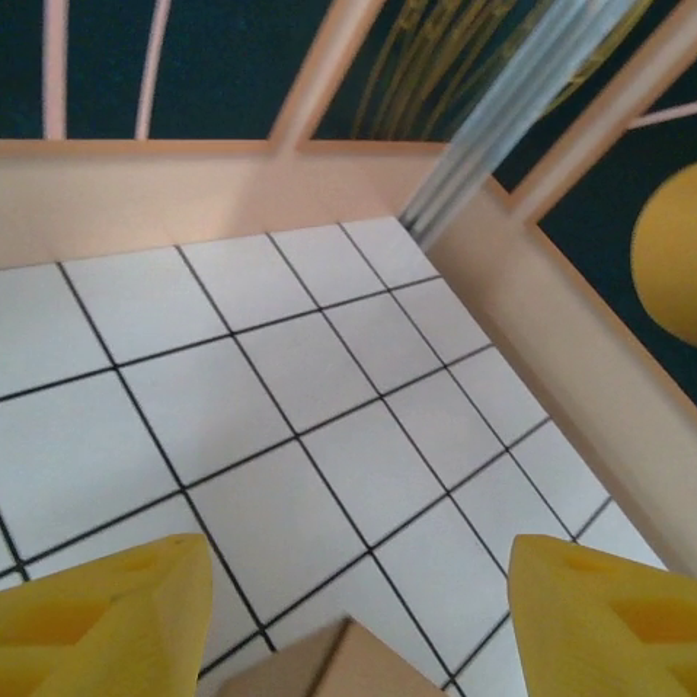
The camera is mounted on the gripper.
Operator: Would a 9.5 cm advance of the TCP along its approach vector fall short of the box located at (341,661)? (Y/N)
Robot: N.
Operator: How far vertically does the box sit from the gripper's forward line, in the gripper's own frame? (Unit: centimetres) Round it. Number only. Positive means down.
Robot: +12
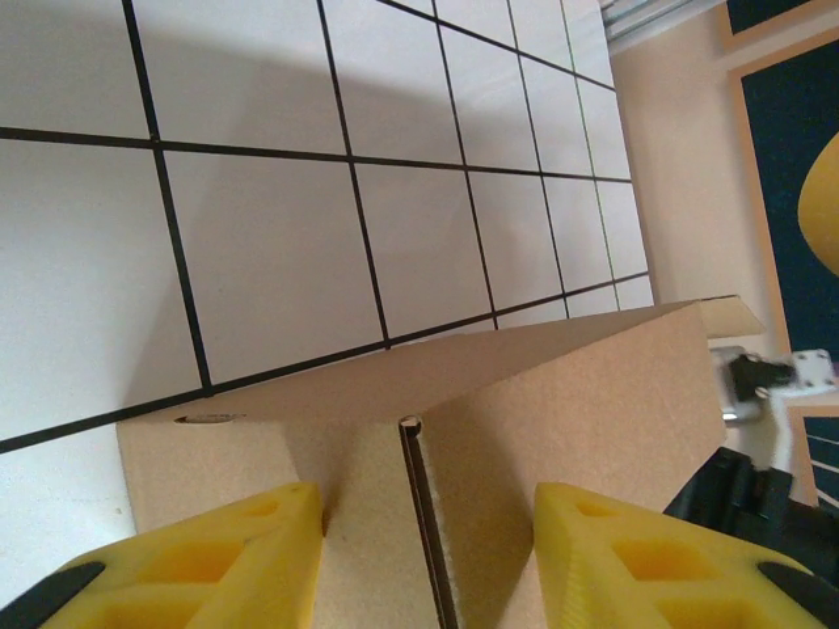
Operator: Would a 2 cm advance of the TCP along its approach vector fall short of the cardboard located at (598,402)? (Y/N)
Robot: Y.
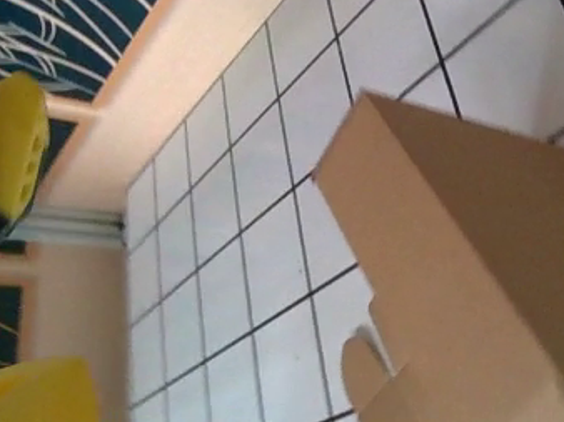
Operator: Would a 20 cm advance of the TCP along its approach vector fall short of the box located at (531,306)? (Y/N)
Robot: N.
